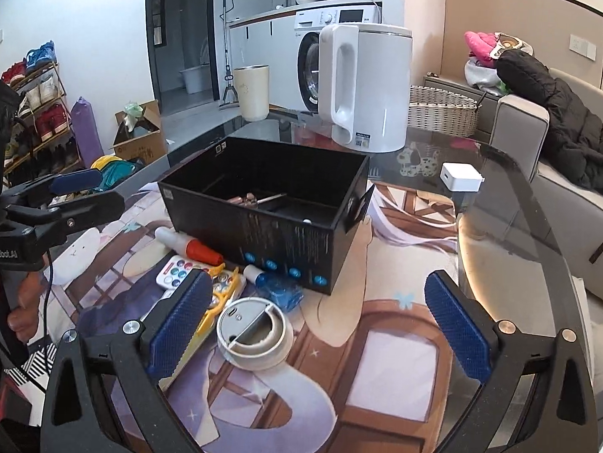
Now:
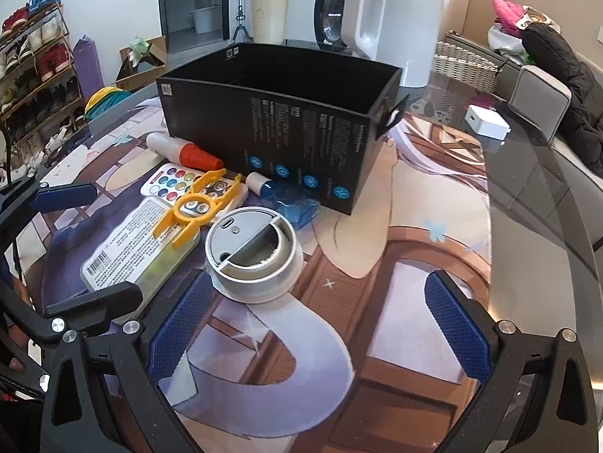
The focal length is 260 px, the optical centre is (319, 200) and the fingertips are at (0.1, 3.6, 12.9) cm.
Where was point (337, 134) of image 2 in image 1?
[309, 240]
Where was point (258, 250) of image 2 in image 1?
[257, 330]
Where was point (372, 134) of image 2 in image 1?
[339, 233]
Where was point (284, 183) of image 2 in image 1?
[274, 275]
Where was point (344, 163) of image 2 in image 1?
[317, 260]
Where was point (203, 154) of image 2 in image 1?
[206, 250]
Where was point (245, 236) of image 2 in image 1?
[247, 322]
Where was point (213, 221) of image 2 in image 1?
[221, 310]
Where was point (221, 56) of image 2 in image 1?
[211, 153]
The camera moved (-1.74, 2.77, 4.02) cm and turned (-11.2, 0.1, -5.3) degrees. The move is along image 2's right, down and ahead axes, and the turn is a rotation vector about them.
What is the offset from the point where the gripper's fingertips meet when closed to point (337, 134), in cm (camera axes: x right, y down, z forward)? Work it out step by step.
In image 1: (309, 240)
Lens distortion: small
With the camera's turn undone = (309, 240) rotated by (11.2, -0.1, 5.3) degrees = (307, 188)
Parallax in y = 188 - 134 = 54 px
Pixels from centre = 188 - 200 = -12 px
Depth = (focal length * move down - pixels from centre * move ahead) / parallax = (260 * 2.77 - (-12) * 4.02) / 54 = (720.2 - (-48.24)) / 54 = 768.44 / 54 = 14.2 cm
Right of the camera = (x - centre x) * depth / focal length = (337 - 319) * 14.2 / 260 = 1.0 cm
Down from the camera = (y - centre y) * depth / focal length = (134 - 200) * 14.2 / 260 = -3.6 cm
Offset = (right, down, depth) - fingertips = (1.0, -3.6, 14.2) - (0.1, 3.6, 12.9) = (0.9, -7.2, 1.3) cm
If I closed now, would that point be between the fingertips? no
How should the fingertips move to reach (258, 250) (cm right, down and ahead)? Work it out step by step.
In image 1: (257, 330)
Lens distortion: too large to triangulate
Depth by eye ≈ 13.2 cm
Right of the camera = (x - centre x) * depth / focal length = (258 - 319) * 13.2 / 260 = -3.1 cm
Down from the camera = (y - centre y) * depth / focal length = (250 - 200) * 13.2 / 260 = 2.5 cm
Offset = (right, down, depth) - fingertips = (-3.1, 2.5, 13.2) - (0.1, 3.6, 12.9) = (-3.2, -1.1, 0.3) cm
If I closed now, would that point be between the fingertips? maybe
